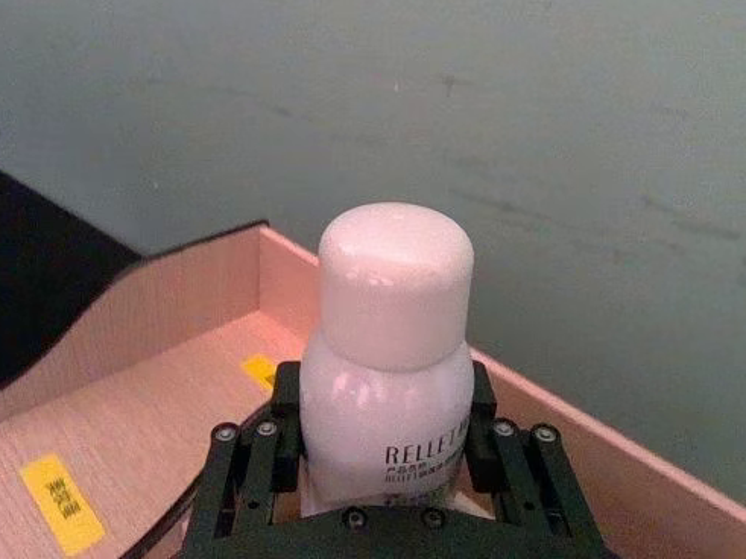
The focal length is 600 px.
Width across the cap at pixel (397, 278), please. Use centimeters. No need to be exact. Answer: That'd be about 3 centimeters.
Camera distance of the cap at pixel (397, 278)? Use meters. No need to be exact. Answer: I'd estimate 0.12 meters.
